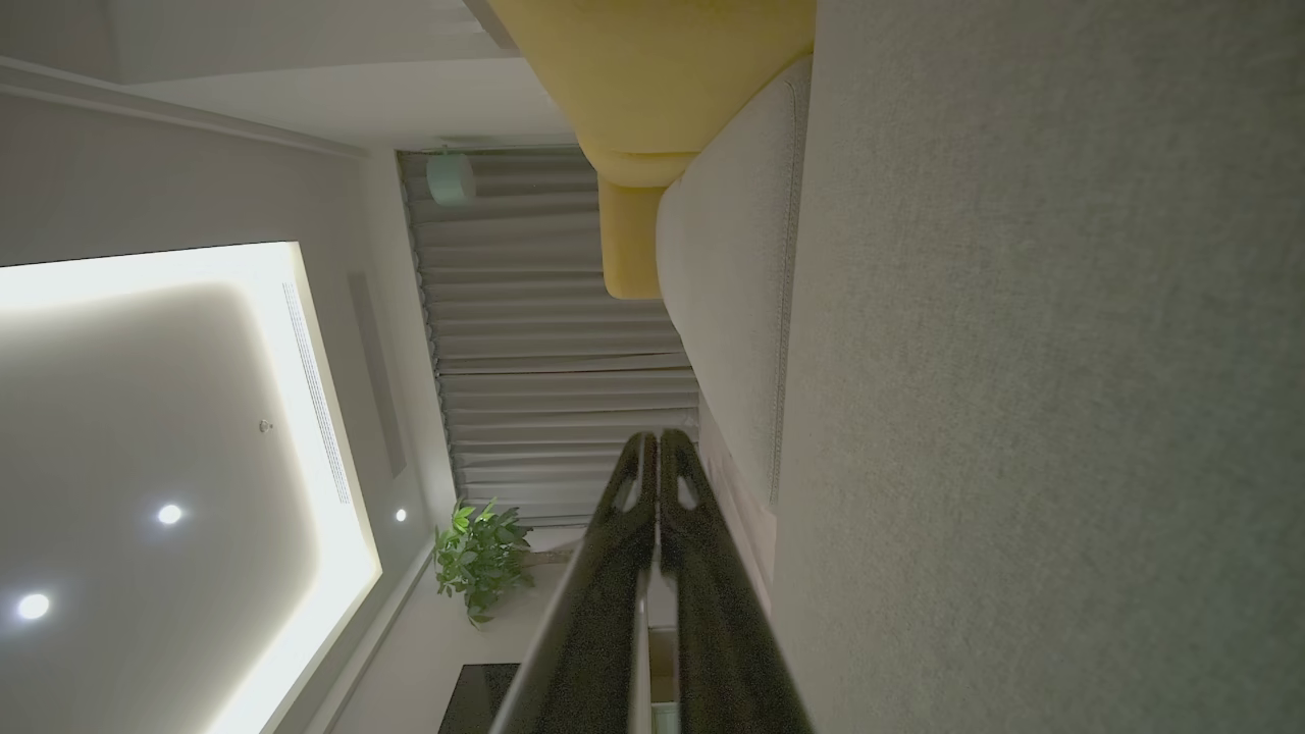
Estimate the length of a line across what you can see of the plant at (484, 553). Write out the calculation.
Physical span: about 68.8 cm
Opposite edges: (439, 590), (520, 525)
Span in the image = sqrt((520 - 439)^2 + (590 - 525)^2) = 104 px
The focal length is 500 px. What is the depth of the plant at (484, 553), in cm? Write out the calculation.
Depth = focal length * physical span / span in the image = 500 * 68.8 / 104 = 330.8 cm
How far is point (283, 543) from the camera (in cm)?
236.2
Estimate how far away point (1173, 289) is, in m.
0.107
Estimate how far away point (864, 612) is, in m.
0.256
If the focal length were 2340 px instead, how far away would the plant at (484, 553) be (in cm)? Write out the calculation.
Depth = focal length * physical span / span in the image = 2340 * 68.8 / 104 = 1548.0 cm
